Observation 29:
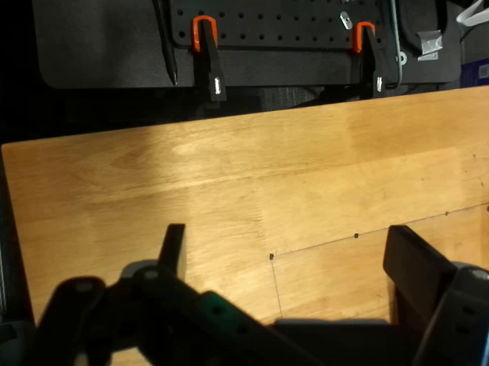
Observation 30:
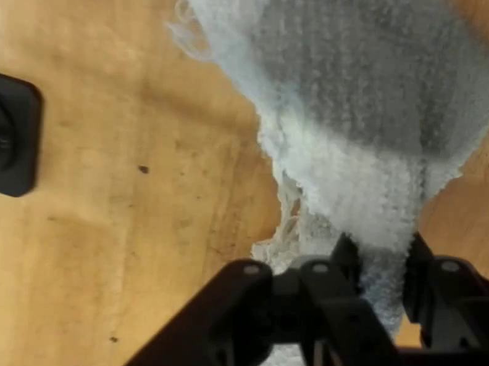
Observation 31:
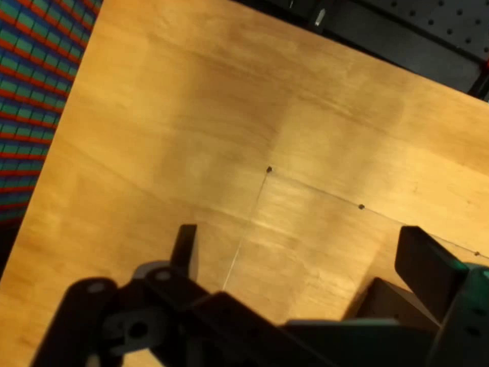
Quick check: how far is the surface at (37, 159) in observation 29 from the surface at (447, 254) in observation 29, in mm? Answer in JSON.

{"estimate_mm": 447}

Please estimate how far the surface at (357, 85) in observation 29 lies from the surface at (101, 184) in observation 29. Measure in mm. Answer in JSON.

{"estimate_mm": 386}

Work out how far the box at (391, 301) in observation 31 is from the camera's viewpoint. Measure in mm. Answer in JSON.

{"estimate_mm": 346}

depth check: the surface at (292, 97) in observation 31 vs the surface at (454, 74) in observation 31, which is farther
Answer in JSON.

{"estimate": "surface at (454, 74) in observation 31"}

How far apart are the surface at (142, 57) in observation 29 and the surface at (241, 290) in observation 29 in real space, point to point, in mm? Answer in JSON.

{"estimate_mm": 282}

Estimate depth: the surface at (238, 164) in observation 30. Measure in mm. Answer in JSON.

{"estimate_mm": 287}

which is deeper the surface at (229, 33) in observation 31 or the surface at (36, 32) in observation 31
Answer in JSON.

{"estimate": "surface at (36, 32) in observation 31"}

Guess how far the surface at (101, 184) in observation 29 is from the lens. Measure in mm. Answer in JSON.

{"estimate_mm": 316}

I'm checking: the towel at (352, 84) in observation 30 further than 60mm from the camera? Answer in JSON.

{"estimate": true}

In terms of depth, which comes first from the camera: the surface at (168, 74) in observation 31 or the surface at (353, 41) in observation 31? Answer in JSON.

{"estimate": "surface at (168, 74) in observation 31"}

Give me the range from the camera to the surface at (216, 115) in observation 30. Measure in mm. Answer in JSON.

{"estimate_mm": 280}

